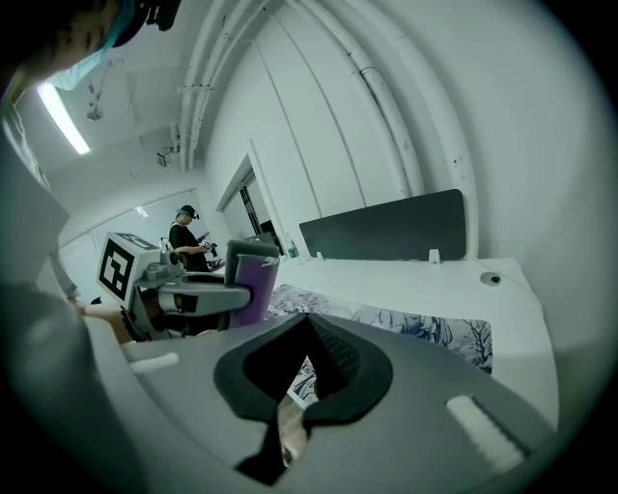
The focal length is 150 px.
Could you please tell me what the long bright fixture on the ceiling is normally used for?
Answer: Lighting the room
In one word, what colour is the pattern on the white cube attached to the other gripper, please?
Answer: Black
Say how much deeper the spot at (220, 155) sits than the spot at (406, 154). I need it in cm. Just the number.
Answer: 124.8
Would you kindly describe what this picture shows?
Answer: A wide-angle view from a gripper shows a white desk with a patterned mat and a dark panel, another gripper by a purple object, and people in a white room with pipes on the wall.
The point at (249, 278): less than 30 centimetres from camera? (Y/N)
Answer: Y
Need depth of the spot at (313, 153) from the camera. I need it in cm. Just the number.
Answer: 77.0
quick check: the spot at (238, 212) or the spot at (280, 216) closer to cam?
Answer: spot at (280, 216)
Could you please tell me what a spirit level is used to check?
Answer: Whether a surface is level
